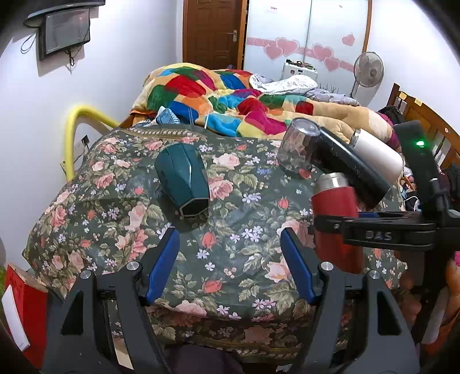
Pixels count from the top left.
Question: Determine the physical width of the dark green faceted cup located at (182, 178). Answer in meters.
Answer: Just about 0.064 meters.

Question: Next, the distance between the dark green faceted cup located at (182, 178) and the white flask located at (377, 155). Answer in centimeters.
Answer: Roughly 37.2 centimeters in a straight line.

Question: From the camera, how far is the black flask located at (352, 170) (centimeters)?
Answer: The depth is 26.4 centimeters.

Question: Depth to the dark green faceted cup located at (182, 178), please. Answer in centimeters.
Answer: That's 21.6 centimeters.

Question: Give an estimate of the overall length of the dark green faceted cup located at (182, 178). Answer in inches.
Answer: It measures roughly 4.1 inches.

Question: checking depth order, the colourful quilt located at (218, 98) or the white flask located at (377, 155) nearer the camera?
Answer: The white flask is closer to the camera.

